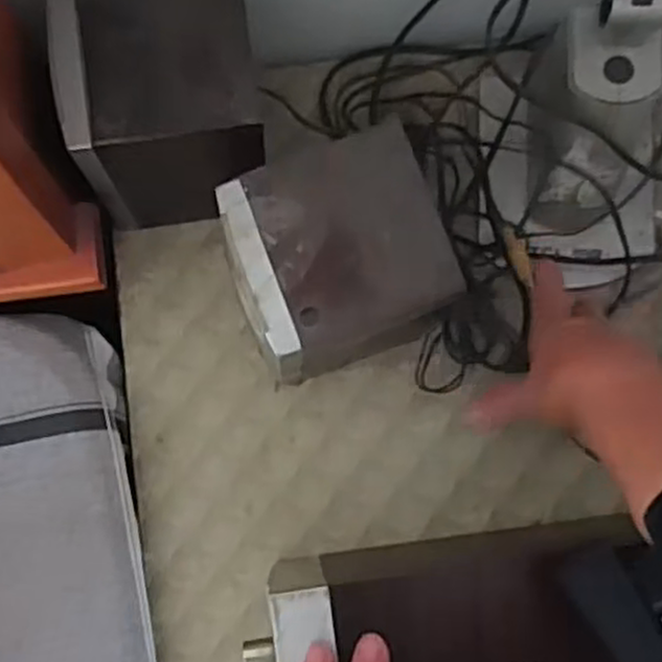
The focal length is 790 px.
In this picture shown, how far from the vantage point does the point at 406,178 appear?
1.390ft

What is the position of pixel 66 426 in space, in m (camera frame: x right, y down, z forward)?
(-0.166, 0.060, 0.484)

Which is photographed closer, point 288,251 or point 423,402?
point 288,251

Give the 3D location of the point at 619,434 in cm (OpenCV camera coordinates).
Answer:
(13.0, 4.8, 36.7)

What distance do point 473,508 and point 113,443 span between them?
24.2cm

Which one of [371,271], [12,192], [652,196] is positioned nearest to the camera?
[12,192]

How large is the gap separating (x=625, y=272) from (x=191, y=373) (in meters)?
0.30

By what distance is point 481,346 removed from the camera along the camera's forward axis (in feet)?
1.77

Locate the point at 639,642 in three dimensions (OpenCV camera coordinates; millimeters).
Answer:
(124, 126, 319)

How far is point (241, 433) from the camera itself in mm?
536

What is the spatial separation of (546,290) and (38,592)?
1.197ft

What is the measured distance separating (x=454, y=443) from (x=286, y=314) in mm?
193

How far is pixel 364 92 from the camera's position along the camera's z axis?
56.0 cm

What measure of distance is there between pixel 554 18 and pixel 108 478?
1.305 feet

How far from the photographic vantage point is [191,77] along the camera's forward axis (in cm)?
42.6

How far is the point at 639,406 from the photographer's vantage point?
0.36 m

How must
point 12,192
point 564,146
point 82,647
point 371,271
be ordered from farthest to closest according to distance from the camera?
1. point 564,146
2. point 82,647
3. point 371,271
4. point 12,192

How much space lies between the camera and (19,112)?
1.379 ft

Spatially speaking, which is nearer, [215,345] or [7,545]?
[7,545]

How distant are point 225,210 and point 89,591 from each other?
0.801ft

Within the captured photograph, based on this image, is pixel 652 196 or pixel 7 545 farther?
pixel 652 196

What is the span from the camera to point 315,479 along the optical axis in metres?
0.53

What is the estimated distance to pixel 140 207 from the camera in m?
0.53
